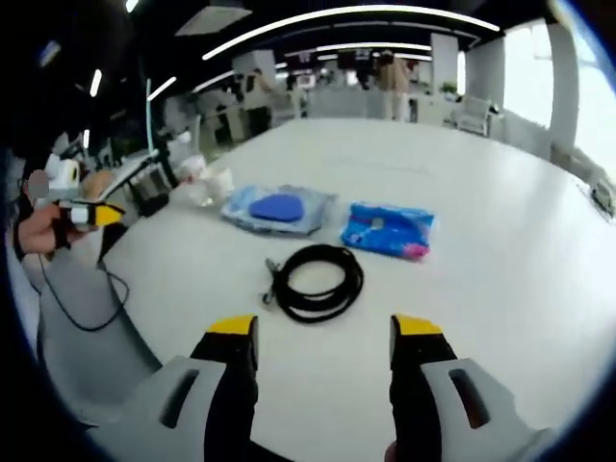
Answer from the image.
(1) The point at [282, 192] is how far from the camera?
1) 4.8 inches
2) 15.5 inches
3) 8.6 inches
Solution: 2
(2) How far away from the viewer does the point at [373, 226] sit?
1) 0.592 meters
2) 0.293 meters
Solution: 2
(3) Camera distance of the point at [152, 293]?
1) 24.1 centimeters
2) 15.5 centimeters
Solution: 1
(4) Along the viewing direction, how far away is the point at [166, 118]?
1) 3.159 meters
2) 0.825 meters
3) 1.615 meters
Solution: 1
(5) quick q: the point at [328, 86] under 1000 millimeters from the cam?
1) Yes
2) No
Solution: 2
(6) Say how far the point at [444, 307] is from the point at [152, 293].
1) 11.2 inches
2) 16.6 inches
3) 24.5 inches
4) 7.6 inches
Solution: 2
